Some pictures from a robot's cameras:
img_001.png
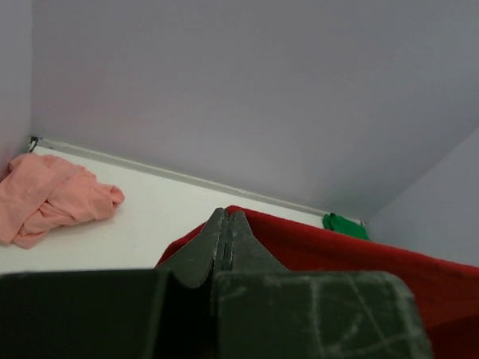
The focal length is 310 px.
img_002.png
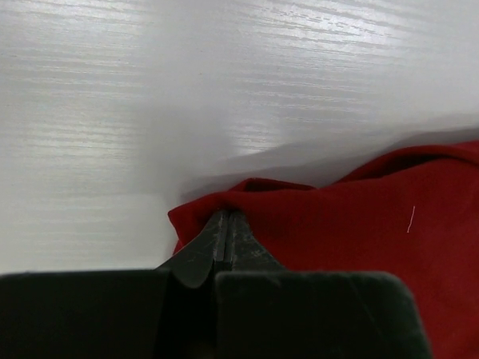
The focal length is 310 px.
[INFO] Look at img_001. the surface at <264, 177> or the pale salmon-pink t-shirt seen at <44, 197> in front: pale salmon-pink t-shirt seen at <44, 197>
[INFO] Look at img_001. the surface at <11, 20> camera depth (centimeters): 55
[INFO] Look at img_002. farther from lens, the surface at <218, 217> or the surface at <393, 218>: surface at <393, 218>
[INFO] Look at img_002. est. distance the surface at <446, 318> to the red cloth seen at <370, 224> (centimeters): 11
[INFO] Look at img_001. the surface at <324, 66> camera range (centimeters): 75
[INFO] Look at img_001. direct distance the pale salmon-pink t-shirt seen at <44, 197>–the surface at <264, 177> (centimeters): 61
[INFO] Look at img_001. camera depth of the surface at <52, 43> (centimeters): 67
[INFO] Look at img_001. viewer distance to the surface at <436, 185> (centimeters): 101
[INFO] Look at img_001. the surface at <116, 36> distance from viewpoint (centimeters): 67
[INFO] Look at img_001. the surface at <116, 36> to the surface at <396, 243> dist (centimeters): 107
